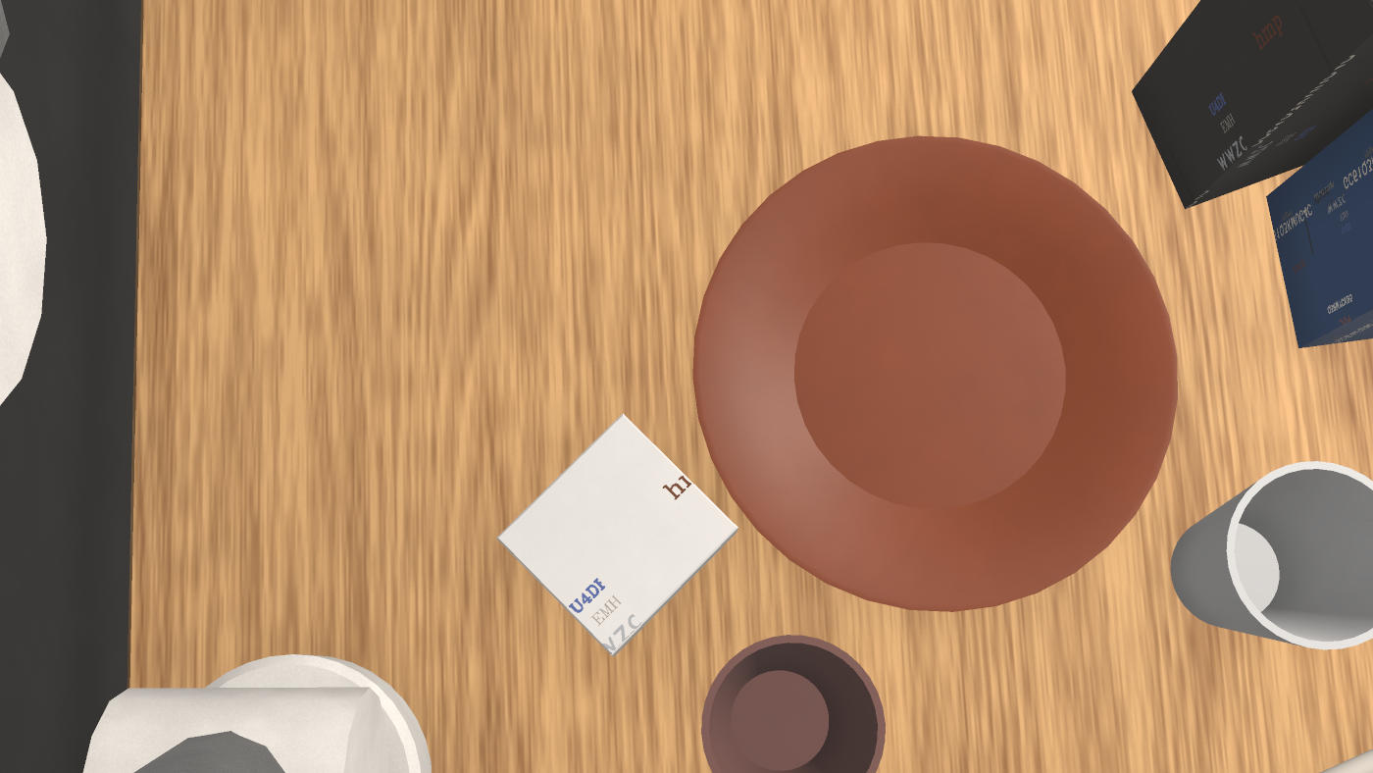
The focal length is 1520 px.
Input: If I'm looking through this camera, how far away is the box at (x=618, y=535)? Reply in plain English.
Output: The box at (x=618, y=535) sits about 661mm away.
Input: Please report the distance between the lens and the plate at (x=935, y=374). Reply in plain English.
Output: Looks like 696mm.
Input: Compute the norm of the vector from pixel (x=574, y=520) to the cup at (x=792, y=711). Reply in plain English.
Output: Just about 128mm.
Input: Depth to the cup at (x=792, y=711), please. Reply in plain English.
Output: Maybe 669mm.
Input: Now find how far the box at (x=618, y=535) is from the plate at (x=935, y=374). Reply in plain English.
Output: approx 163mm
